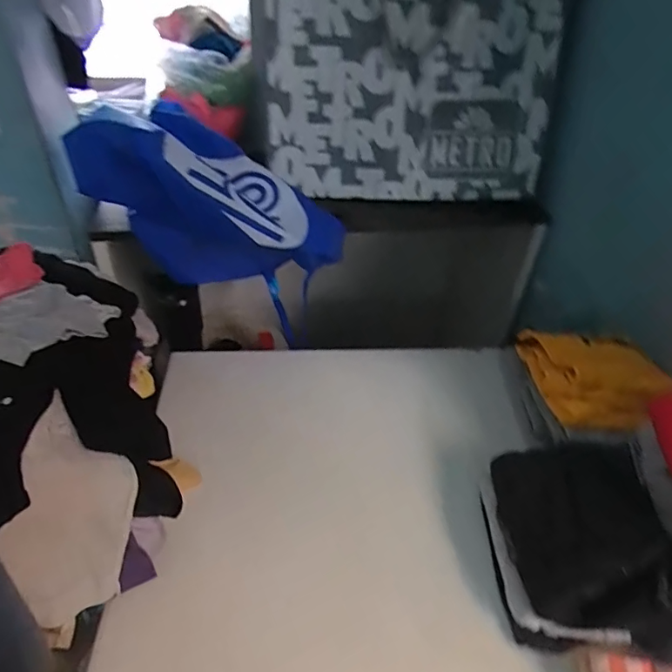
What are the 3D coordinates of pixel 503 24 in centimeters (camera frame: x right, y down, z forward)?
(26.8, -49.8, 80.6)

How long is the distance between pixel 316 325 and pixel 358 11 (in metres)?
0.594

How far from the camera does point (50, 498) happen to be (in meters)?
0.498

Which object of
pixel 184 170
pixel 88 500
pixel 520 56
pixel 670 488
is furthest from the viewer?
pixel 520 56

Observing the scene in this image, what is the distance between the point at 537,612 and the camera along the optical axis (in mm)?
549

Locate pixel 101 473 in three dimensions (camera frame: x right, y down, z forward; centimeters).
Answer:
(-24.3, 14.3, 52.2)

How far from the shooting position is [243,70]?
3.087 ft

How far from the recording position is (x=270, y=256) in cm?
81.0

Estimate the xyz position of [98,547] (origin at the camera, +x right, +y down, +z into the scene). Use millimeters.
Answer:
(-253, 225, 538)

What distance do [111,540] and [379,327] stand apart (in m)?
0.737

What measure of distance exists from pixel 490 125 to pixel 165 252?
59.9 cm

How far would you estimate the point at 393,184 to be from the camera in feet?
2.963

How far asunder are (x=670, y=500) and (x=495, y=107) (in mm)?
656

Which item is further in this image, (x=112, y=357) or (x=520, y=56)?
(x=520, y=56)

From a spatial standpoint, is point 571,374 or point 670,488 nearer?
point 670,488

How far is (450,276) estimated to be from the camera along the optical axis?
41.80 inches

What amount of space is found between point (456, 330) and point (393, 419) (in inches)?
18.24

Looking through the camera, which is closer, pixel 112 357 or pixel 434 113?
pixel 112 357

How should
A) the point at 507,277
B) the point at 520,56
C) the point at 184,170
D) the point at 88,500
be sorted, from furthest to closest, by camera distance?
1. the point at 507,277
2. the point at 520,56
3. the point at 184,170
4. the point at 88,500

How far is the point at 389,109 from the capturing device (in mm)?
830

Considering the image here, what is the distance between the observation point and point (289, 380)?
0.830m

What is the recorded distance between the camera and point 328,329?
1.137 metres

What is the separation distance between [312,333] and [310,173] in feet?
1.235
